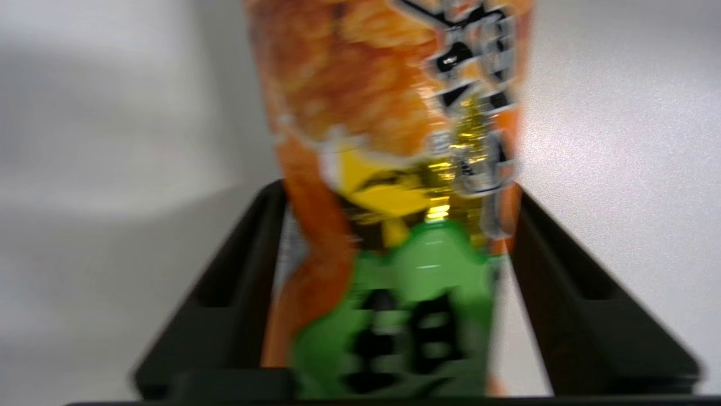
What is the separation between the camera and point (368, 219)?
87 millimetres

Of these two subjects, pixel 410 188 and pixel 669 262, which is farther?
pixel 669 262

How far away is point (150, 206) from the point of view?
0.129 m

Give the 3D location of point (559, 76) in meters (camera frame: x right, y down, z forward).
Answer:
(0.074, -0.050, 0.138)

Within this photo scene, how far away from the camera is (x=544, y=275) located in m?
0.091

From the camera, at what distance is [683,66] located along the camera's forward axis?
0.470 feet

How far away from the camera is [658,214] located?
15.5 cm

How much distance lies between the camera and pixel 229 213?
13.3cm

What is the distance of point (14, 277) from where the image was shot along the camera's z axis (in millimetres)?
128

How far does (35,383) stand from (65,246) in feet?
0.182

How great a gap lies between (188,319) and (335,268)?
0.034 meters

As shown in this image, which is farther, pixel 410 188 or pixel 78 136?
pixel 78 136

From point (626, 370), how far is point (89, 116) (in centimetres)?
16.2

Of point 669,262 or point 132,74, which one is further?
point 669,262

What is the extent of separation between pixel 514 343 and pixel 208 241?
5.30 inches

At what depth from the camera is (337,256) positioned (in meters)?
0.090

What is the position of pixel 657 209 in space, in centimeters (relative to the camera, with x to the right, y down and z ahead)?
(12.5, 0.1, 15.5)

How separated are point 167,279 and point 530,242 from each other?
126mm

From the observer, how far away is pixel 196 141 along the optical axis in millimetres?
127

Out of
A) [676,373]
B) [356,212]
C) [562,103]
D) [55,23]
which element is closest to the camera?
[676,373]

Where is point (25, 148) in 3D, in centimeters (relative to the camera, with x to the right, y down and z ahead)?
(-11.4, -2.0, 12.0)

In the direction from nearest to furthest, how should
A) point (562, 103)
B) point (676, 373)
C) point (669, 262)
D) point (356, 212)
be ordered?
point (676, 373) → point (356, 212) → point (562, 103) → point (669, 262)
